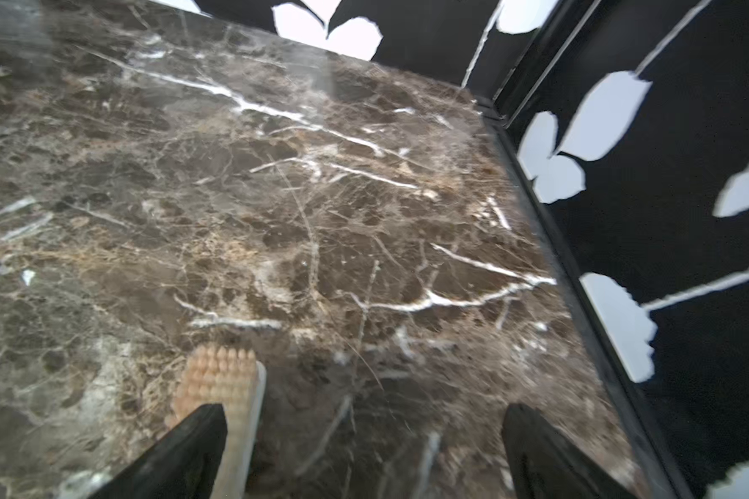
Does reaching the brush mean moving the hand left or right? Left for the brush.
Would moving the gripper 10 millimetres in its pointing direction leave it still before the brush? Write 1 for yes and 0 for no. 1
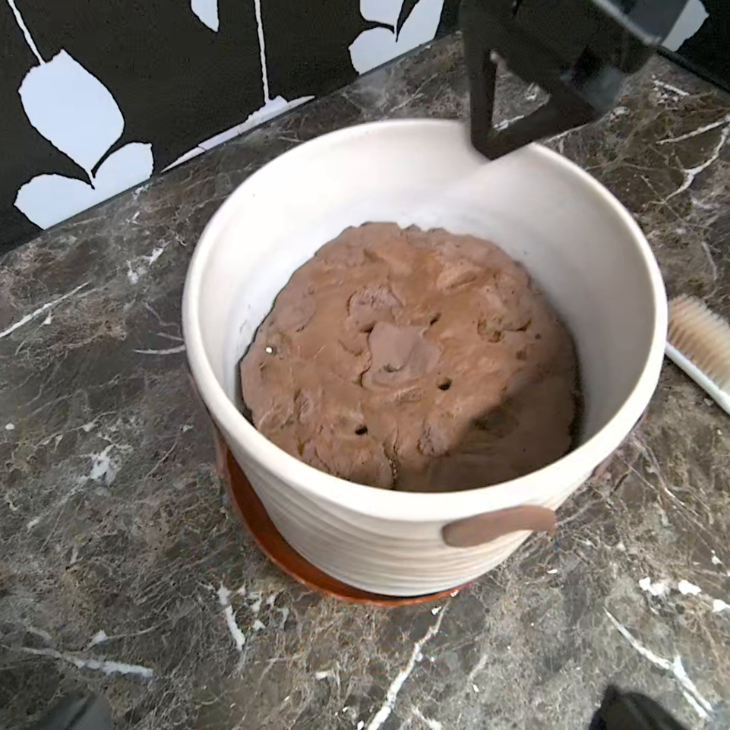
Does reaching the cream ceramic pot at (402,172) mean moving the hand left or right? Right for the cream ceramic pot.
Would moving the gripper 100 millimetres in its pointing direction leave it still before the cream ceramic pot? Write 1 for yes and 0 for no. 1
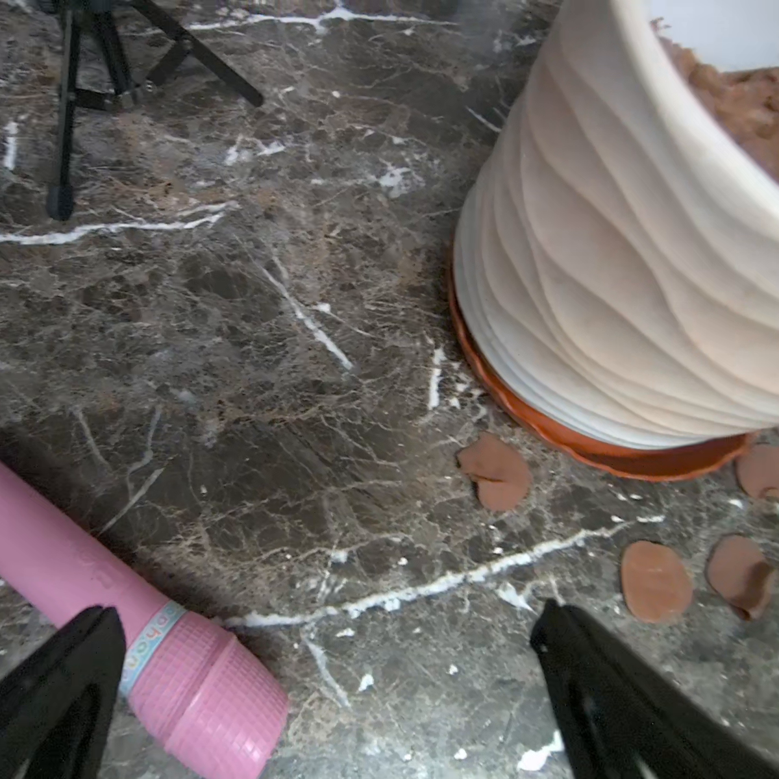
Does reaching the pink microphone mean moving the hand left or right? Left for the pink microphone.
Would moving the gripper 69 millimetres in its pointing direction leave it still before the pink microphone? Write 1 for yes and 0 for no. 0
